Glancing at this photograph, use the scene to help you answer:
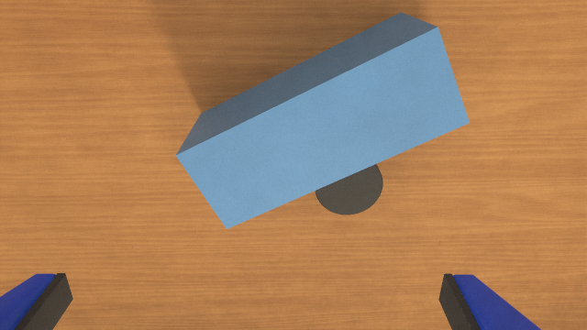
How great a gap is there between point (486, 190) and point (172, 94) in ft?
0.759

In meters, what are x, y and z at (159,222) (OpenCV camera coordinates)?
(-0.101, 0.043, 0.307)

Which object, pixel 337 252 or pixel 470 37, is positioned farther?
pixel 337 252

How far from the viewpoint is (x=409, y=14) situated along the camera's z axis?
0.244 metres

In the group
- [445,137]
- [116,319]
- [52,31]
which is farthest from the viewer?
[116,319]

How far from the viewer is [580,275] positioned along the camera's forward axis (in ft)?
1.096

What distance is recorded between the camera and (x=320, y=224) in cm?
30.9

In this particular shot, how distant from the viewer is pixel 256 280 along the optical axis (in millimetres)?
332

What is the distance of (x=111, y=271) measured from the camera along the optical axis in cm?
32.7

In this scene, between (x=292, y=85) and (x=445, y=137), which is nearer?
(x=292, y=85)

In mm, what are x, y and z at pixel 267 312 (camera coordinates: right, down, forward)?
(-22, 126, 348)

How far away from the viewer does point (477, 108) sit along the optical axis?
0.887 feet

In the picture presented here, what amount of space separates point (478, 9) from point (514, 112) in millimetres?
74

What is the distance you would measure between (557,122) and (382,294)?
0.604 ft

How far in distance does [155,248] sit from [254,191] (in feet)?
0.463

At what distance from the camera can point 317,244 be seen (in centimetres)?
31.7

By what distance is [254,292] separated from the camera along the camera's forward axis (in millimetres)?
338

